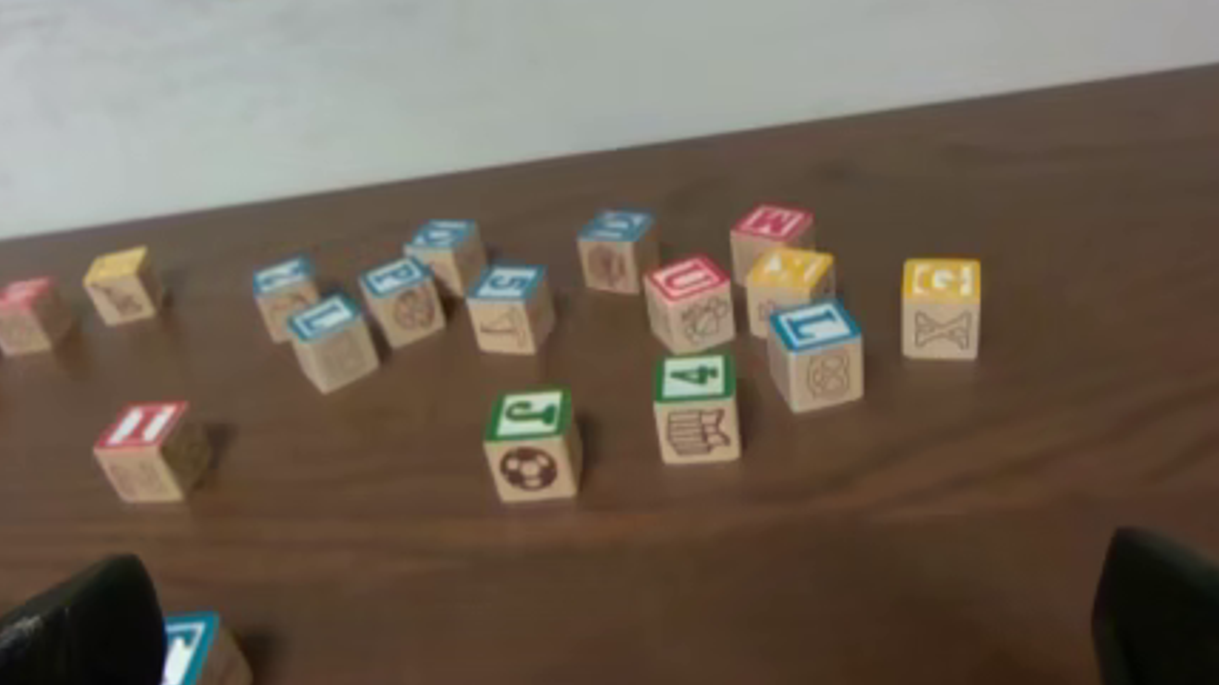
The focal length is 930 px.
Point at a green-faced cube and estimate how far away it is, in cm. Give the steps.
Position in the image: (694, 379)
Opposite edges: (693, 358), (700, 462)
Span in the image = √((700 - 693)² + (462 - 358)²) = 104 px
Physical span ≈ 4.0 cm
Distance = focal length × physical span / span in the image = 930 × 4.0 / 104 = 35.8 cm
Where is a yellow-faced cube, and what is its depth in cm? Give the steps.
Position in the image: (941, 282)
Opposite edges: (940, 260), (940, 359)
Span in the image = 359 - 260 = 99 px
Physical span ≈ 4.2 cm
Distance = focal length × physical span / span in the image = 930 × 4.2 / 99 = 39.5 cm
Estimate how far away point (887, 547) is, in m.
0.306
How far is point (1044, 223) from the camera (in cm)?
46.0
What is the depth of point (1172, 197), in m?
0.462
